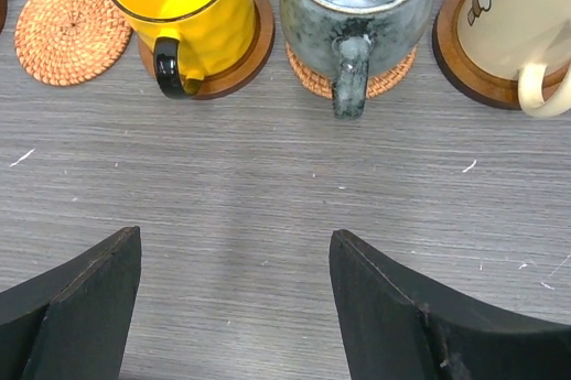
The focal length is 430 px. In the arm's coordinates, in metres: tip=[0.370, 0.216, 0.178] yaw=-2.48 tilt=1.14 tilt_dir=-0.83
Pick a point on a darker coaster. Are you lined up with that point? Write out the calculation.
Darker coaster: pixel (232, 79)
Going straight down, the gripper lands at: (275, 270)
Offset right in the picture: about -0.028 m
Offset up in the picture: about 0.140 m
Picture right, in the arm's axes = (cos(yaw), sin(yaw)) = (cos(-2.48), sin(-2.48)) = (-0.789, -0.614)
Picture up, in the arm's axes = (-sin(yaw), cos(yaw)) = (0.614, -0.789)
Move = offset right * picture right + offset up * picture up = -0.028 * (-0.789, -0.614) + 0.140 * (0.614, -0.789) = (0.108, -0.093) m
Goal = tip + move = (0.370, 0.216) + (0.108, -0.093) = (0.478, 0.123) m
Distance to move = sqrt(0.108^2 + (-0.093)^2) = 0.143 m
Lined up (within 0.02 m)? 0.143 >= 0.02, so no
